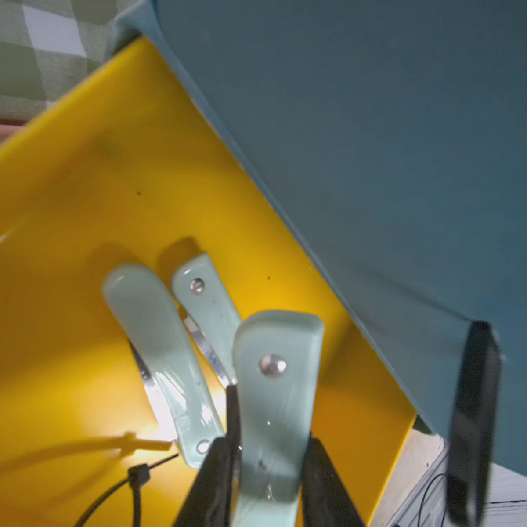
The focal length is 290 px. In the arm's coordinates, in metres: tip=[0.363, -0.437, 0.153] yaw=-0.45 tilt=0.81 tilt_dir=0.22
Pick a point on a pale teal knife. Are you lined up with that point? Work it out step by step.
Pale teal knife: at (275, 365)
Spot straight below the gripper: (257, 445)
Gap right in the image ≈ -0.011 m, ignoring height (the point only appears right of the landing spot because of the viewpoint)
Gap up in the image ≈ 0.030 m
Image right, in the arm's axes = (cos(yaw), sin(yaw)) = (cos(-0.45), sin(-0.45)) = (0.900, -0.435)
Image up, in the arm's axes = (-sin(yaw), cos(yaw)) = (0.435, 0.900)
Move = gap right × image right + gap up × image up = -0.011 × (0.900, -0.435) + 0.030 × (0.435, 0.900) = (0.003, 0.032) m
Target = tip + move = (0.363, -0.437) + (0.003, 0.032) = (0.366, -0.405) m
Distance to move = √(0.003² + 0.032²) = 0.032 m
Lined up (within 0.02 m)? 0.032 ≥ 0.02, so no
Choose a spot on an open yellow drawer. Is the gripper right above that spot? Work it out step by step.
Open yellow drawer: at (9, 319)
Spot straight below the gripper: (257, 445)
Gap right in the image ≈ -0.062 m
Gap up in the image ≈ 0.037 m
Image right, in the arm's axes = (cos(yaw), sin(yaw)) = (cos(-0.45), sin(-0.45)) = (0.900, -0.435)
Image up, in the arm's axes = (-sin(yaw), cos(yaw)) = (0.435, 0.900)
Move = gap right × image right + gap up × image up = -0.062 × (0.900, -0.435) + 0.037 × (0.435, 0.900) = (-0.040, 0.060) m
Target = tip + move = (0.363, -0.437) + (-0.040, 0.060) = (0.323, -0.377) m
Distance to move = √((-0.040)² + 0.060²) = 0.072 m
Lined up (within 0.02 m)? 0.072 ≥ 0.02, so no
